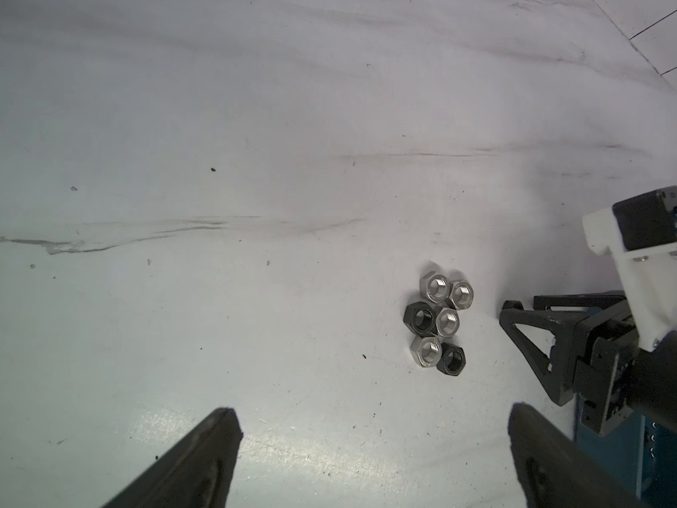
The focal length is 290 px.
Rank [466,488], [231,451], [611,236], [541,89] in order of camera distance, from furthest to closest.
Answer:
[541,89]
[466,488]
[611,236]
[231,451]

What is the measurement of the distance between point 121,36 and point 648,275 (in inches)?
13.97

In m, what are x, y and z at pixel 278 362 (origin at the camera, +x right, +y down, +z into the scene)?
(-0.042, 0.074, 0.213)

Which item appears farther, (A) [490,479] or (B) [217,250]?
(A) [490,479]

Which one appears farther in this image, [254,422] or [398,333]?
[398,333]

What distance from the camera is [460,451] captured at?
25.5 centimetres

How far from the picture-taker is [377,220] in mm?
235

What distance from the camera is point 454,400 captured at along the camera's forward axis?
25.4 cm

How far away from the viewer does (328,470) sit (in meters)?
0.22

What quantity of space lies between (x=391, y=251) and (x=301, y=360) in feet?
0.35

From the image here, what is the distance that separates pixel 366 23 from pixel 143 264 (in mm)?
238

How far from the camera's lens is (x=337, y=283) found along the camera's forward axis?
8.87 inches

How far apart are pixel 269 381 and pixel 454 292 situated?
163 mm

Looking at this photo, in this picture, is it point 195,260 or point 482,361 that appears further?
point 482,361

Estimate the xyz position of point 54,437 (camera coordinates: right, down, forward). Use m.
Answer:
(-0.162, 0.098, 0.179)

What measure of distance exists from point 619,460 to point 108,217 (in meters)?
0.45

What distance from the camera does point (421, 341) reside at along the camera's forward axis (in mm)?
233

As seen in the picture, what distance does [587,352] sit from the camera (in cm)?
18.1

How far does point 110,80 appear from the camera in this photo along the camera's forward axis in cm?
18.8

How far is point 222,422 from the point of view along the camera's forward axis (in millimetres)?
86

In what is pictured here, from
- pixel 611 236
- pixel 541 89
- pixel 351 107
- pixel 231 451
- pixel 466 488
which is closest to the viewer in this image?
pixel 231 451

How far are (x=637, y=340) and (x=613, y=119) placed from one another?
292 mm

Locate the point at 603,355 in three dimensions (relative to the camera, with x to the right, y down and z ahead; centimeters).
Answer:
(16.8, 6.0, 16.8)
